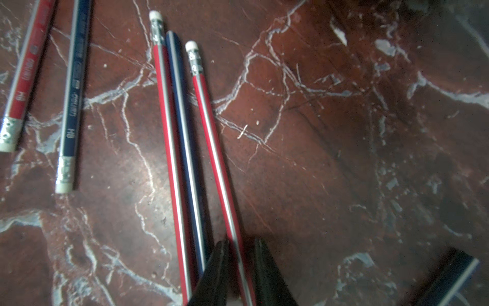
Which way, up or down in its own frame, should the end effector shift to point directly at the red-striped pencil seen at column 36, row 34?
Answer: Up
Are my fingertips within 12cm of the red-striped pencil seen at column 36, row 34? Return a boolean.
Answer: False
